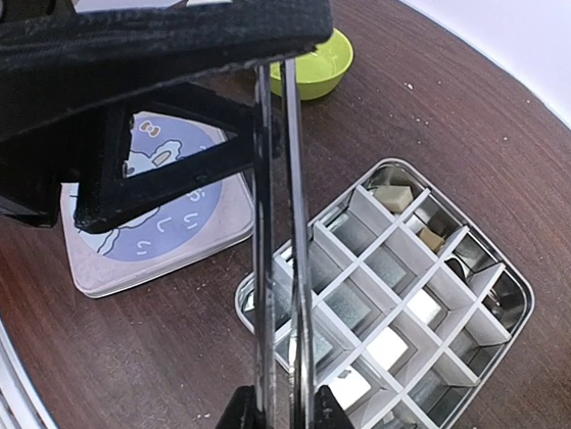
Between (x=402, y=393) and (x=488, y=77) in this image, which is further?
(x=488, y=77)

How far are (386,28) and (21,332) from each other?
0.591 meters

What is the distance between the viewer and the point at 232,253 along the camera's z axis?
29.9 centimetres

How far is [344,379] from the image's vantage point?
25.2 centimetres

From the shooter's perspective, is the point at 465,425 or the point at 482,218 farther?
the point at 482,218

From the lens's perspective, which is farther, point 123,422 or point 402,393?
point 123,422

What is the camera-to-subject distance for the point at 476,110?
0.385 meters

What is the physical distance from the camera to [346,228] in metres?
0.305

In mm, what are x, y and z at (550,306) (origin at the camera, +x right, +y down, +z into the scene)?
(278, 97, 282)

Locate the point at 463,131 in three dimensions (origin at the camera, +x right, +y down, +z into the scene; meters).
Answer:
(0.212, -0.099, 0.368)

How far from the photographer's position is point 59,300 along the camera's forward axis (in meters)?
0.272

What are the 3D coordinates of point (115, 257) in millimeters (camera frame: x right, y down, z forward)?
(-152, 39, 284)

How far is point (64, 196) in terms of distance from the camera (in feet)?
0.998

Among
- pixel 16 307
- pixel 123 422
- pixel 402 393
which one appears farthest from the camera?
pixel 16 307

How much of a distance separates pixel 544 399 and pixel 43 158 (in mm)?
416

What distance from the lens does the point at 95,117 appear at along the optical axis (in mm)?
111

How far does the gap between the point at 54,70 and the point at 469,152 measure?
15.85 inches

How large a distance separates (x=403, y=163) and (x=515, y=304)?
0.513ft

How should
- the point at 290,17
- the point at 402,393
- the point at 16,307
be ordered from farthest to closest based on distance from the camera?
the point at 16,307 → the point at 402,393 → the point at 290,17

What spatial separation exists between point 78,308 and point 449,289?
1.060 feet

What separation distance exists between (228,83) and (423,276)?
296mm

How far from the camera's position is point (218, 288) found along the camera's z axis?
286 mm

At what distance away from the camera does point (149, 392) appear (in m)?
0.245
